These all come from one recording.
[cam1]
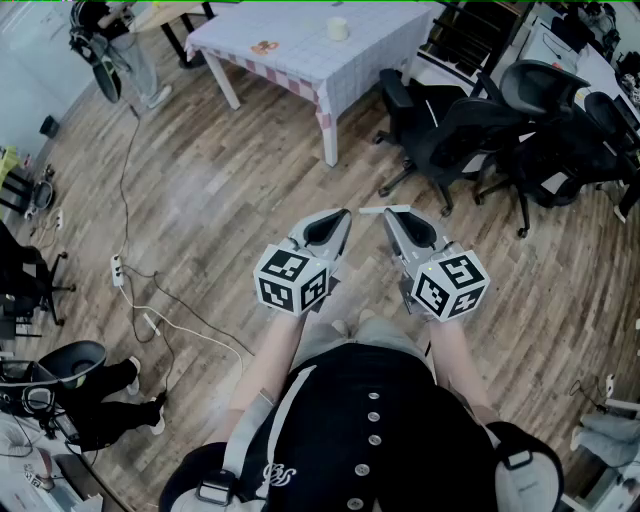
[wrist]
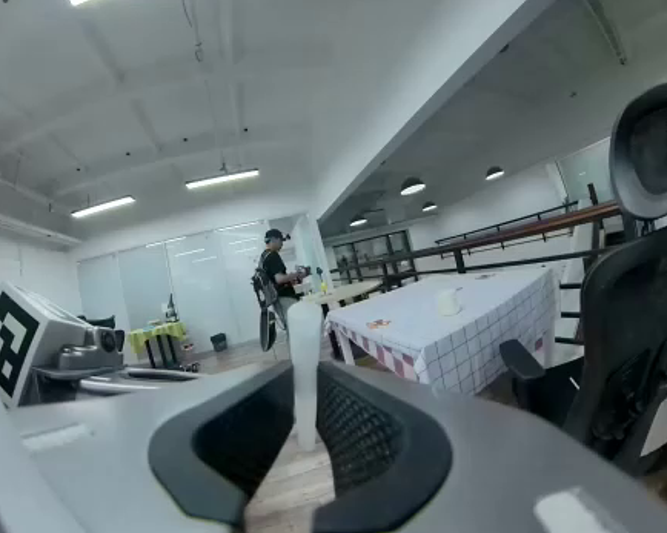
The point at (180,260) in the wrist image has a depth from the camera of 400 cm.
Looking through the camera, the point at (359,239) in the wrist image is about 645 cm away.
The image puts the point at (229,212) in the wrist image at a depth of 430 cm.
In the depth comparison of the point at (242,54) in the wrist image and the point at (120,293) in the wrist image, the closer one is the point at (242,54) in the wrist image.
